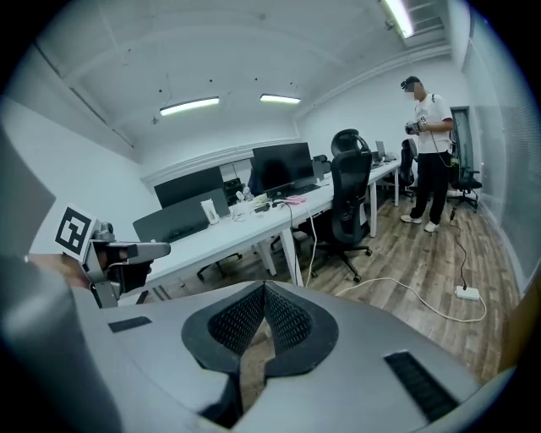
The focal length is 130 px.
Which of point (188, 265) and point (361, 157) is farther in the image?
point (361, 157)

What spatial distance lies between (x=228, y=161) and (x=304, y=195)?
3192 millimetres

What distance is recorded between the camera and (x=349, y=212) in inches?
33.15

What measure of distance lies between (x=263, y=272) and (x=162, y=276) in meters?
1.108

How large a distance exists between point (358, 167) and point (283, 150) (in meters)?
0.621

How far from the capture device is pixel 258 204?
120.6cm

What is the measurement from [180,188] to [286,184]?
0.935m

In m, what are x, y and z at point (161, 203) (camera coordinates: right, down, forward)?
(-0.924, -0.112, 0.907)

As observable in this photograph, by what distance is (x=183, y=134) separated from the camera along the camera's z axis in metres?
2.644

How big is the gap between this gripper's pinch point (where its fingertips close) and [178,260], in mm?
553

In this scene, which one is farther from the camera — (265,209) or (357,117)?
(357,117)

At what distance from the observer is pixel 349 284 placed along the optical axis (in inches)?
35.02

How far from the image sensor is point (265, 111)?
133.33 inches

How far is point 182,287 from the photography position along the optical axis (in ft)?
4.592

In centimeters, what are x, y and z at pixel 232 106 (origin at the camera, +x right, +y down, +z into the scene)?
(-102.7, -307.1, 282.0)

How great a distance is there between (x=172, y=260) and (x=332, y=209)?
96.9 centimetres

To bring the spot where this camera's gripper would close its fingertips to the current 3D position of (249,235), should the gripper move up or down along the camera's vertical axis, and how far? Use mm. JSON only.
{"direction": "down", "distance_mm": 34}

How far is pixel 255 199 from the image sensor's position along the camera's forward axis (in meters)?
1.578

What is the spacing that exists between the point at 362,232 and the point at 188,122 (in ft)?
13.894

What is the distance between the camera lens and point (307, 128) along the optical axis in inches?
144.25

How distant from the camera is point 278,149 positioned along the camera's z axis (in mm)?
1005

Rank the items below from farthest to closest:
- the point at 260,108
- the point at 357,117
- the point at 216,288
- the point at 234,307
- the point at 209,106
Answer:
1. the point at 260,108
2. the point at 209,106
3. the point at 357,117
4. the point at 216,288
5. the point at 234,307

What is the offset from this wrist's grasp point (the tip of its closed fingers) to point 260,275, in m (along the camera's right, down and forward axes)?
(-0.085, 0.609, 1.244)

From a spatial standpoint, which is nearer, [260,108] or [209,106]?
[209,106]

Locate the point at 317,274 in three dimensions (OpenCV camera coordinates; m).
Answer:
(0.458, 0.550, 1.101)

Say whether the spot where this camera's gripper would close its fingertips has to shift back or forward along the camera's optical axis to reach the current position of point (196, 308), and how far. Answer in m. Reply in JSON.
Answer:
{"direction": "back", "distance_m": 0.053}

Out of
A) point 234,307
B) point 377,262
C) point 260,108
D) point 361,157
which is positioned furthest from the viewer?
point 260,108
